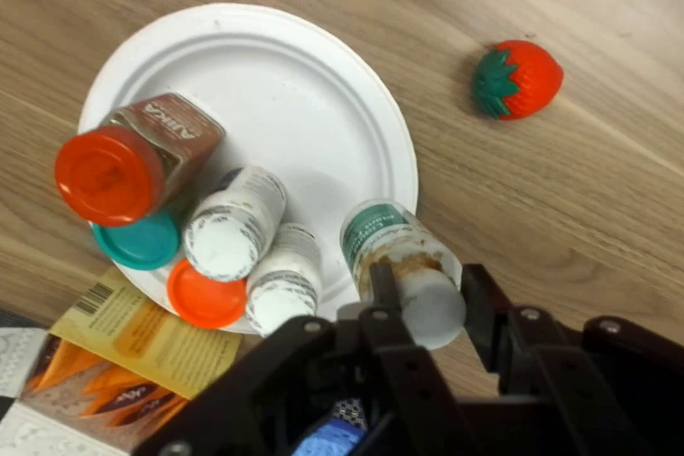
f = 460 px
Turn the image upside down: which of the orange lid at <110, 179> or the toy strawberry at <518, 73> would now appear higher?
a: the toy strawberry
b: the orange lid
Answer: b
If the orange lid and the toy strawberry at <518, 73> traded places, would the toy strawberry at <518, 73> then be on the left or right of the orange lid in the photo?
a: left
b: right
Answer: a
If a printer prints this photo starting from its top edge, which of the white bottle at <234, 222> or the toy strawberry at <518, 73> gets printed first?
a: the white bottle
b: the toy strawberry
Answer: b
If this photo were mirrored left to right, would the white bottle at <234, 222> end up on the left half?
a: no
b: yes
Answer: a
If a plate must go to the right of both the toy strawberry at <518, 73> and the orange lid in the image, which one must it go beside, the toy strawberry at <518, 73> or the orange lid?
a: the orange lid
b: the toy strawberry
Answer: b
